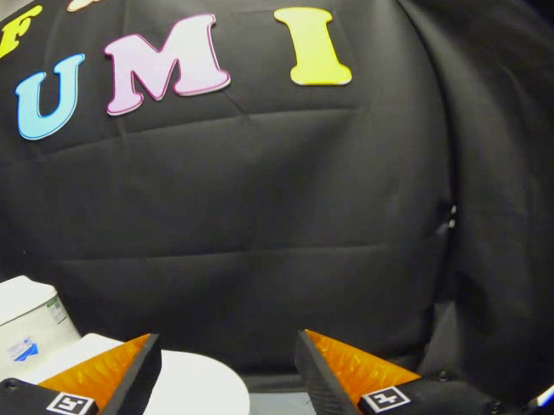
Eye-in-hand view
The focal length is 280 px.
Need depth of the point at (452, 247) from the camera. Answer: 68.4 cm
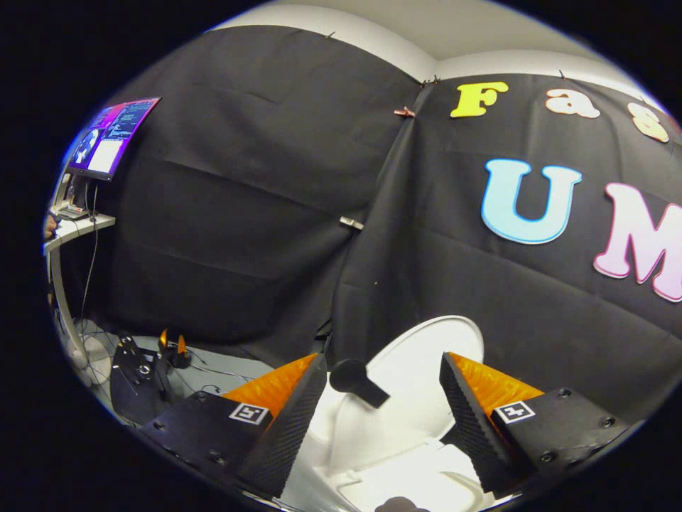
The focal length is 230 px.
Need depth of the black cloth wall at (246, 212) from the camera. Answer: 87.1 cm
